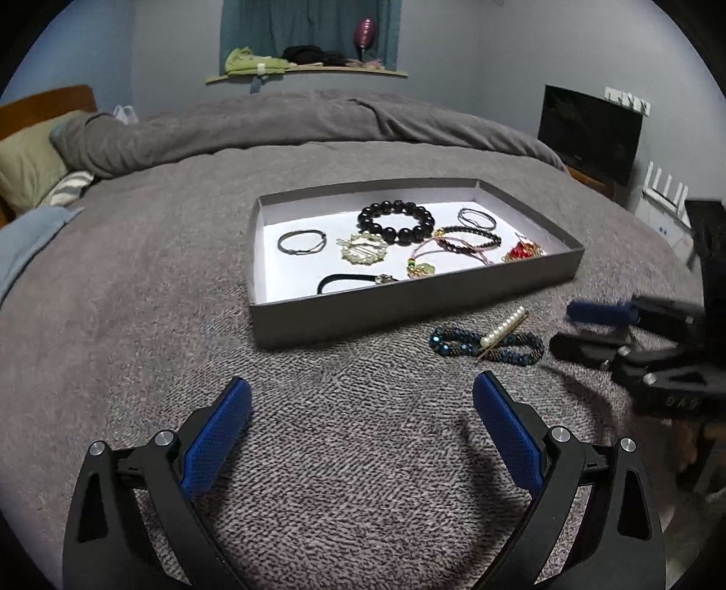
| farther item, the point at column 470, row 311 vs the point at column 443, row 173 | the point at column 443, row 173 |
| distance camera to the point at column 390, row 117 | 654 mm |
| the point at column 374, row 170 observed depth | 458 mm |
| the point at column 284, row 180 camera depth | 409 mm |
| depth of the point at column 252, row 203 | 334 mm |
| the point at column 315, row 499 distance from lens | 89 mm |
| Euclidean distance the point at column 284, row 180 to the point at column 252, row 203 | 100 mm |
